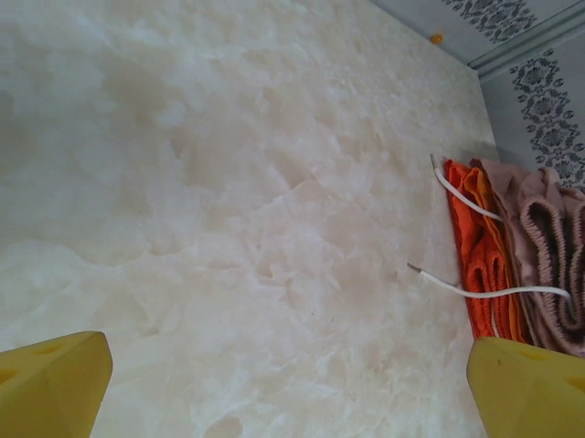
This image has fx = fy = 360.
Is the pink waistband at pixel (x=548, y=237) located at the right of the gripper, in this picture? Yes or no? Yes
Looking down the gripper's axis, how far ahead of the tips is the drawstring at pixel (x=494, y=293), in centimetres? 25.5 centimetres.
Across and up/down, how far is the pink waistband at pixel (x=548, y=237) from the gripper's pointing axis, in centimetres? It's 28.3 centimetres right and 11.3 centimetres down in the gripper's frame.
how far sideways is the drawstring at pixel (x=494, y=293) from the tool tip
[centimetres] 22.9 centimetres right, approximately.
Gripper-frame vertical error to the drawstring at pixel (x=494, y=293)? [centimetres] For the arm to point straight at the drawstring at pixel (x=494, y=293), its up/down shift in the end effector's frame is 17.4 centimetres down.
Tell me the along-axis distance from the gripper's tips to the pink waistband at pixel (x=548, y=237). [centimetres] 27.4 centimetres forward.
